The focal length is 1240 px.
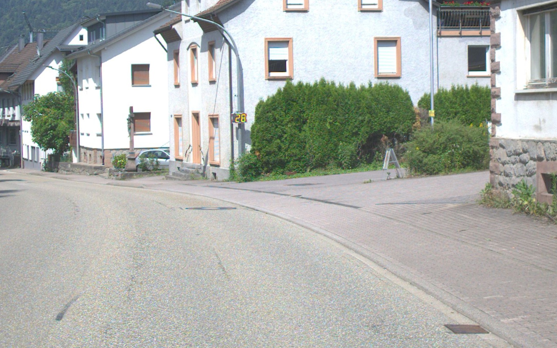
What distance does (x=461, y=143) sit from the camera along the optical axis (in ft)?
122

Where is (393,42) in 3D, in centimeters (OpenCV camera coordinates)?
(506, -574, 5480)

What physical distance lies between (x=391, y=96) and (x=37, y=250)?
32.7 m

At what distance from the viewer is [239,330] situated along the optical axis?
1036cm

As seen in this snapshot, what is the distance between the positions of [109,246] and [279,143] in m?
29.8

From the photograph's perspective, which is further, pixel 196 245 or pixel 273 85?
pixel 273 85

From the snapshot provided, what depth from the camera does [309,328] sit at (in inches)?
413

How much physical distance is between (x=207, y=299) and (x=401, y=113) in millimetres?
37979

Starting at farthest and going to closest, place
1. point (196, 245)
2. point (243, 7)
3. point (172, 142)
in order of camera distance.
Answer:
point (172, 142) → point (243, 7) → point (196, 245)

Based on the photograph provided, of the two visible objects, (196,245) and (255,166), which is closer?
(196,245)

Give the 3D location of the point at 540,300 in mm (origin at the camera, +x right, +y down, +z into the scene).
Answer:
(2446, 1173, 11667)

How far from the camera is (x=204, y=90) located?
5870 cm

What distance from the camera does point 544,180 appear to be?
20.2 metres

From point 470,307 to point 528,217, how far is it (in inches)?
349

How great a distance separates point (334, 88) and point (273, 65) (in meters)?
5.09

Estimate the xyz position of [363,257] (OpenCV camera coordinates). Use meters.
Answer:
(1.16, 1.13, 17.03)

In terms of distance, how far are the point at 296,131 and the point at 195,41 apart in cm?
1274

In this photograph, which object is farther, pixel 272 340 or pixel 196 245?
pixel 196 245

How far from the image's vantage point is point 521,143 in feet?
69.8

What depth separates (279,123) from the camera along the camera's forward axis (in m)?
48.2

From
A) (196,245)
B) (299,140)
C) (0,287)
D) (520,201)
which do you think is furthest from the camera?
(299,140)

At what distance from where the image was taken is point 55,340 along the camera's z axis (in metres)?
9.71

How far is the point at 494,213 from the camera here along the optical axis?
69.7 ft
